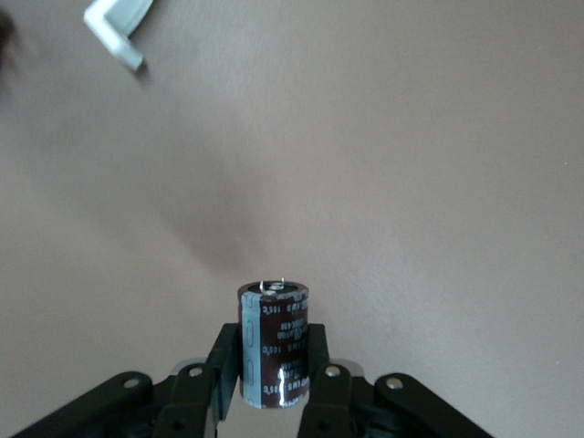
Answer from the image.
### What's the z-distance of the spot at pixel (523, 77) from the camera?
223 millimetres

### Estimate the distance between the camera and the electrolytic capacitor located at (272, 345).
136 millimetres

### How far away from the viewer does the spot at pixel (170, 258) sit?
227 millimetres

### For the spot at pixel (274, 57) and the spot at pixel (480, 369), whose distance to the camera is larger?
the spot at pixel (480, 369)

### At what distance from the camera does the spot at pixel (349, 222) appear?
231 millimetres

